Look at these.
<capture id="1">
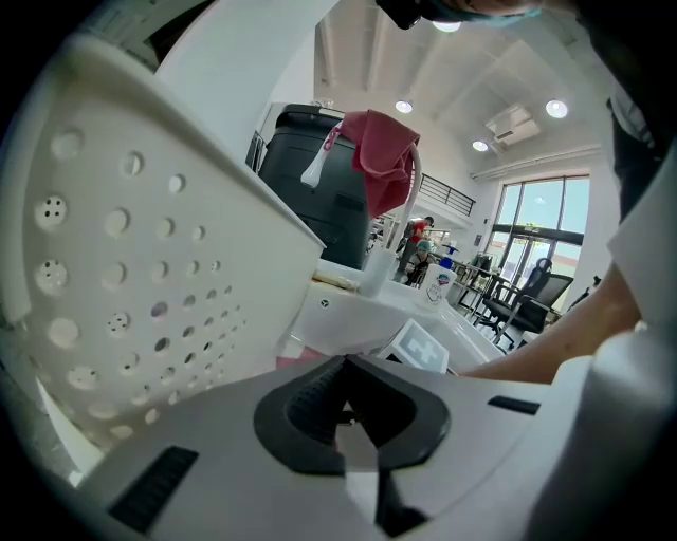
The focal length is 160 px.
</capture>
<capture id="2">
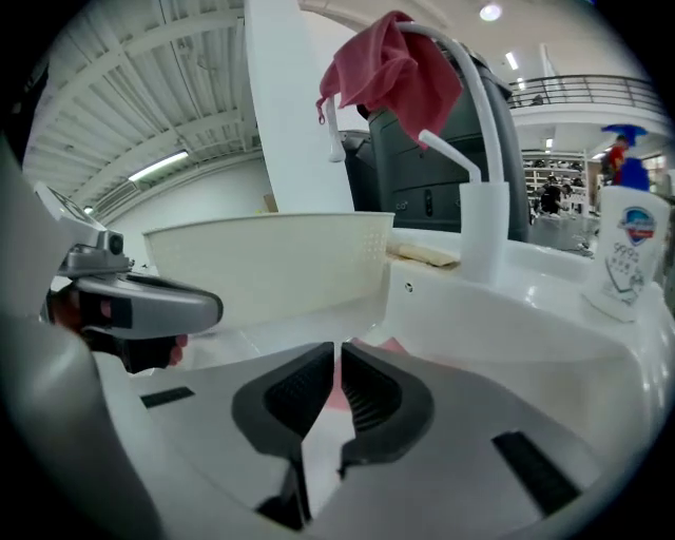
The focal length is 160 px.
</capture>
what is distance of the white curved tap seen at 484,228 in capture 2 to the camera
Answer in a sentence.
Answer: The camera is 5.2 inches from the white curved tap seen at 484,228 in capture 2.
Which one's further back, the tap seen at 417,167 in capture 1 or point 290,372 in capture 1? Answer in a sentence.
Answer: I'd go with the tap seen at 417,167 in capture 1.
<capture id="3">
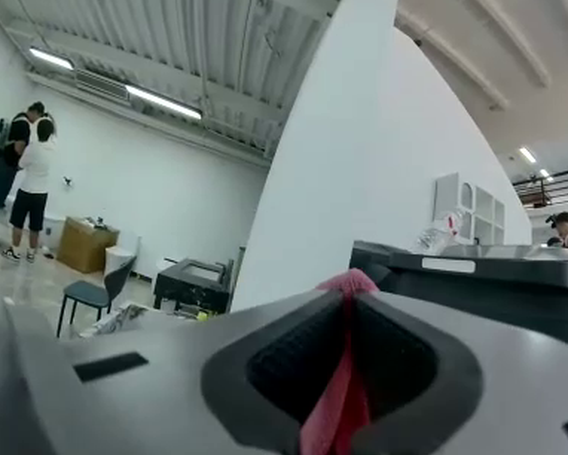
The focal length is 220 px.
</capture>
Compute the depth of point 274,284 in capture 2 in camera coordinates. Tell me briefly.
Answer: 7.4 inches or so.
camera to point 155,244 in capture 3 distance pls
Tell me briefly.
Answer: Roughly 145.5 inches from the viewpoint.
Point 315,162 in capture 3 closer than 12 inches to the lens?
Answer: No
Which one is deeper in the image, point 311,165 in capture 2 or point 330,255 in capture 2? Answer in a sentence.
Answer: The more distant is point 311,165 in capture 2.
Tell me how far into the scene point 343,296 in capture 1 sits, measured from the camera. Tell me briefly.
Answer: Somewhere near 13.2 inches.
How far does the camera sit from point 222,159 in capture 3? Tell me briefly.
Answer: Approximately 156.8 inches.
